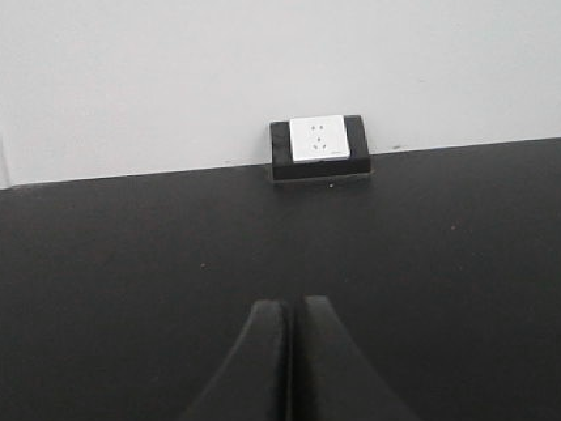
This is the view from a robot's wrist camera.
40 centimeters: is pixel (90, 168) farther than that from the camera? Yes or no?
yes
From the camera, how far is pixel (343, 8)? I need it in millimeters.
935
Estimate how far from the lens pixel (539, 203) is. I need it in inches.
30.9
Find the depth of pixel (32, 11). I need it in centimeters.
92.9
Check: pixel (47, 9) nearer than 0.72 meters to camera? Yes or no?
no
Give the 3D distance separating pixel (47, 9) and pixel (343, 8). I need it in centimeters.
43.0
